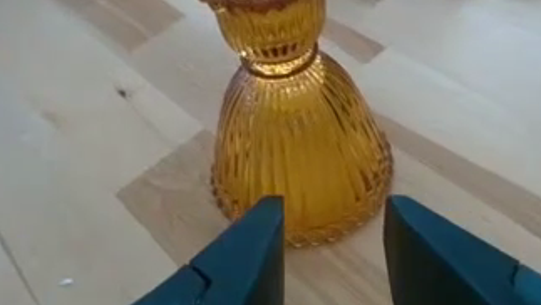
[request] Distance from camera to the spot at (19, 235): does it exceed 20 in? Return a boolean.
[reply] false
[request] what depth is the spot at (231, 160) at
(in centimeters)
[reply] Maybe 19 cm.
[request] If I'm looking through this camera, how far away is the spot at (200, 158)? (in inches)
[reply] 9 in from the camera.
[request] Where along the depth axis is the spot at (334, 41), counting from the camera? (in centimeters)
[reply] Close to 27 cm.
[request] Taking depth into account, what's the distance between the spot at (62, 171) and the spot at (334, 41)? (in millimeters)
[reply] I get 141 mm.
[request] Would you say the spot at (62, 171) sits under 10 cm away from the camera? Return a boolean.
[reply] false
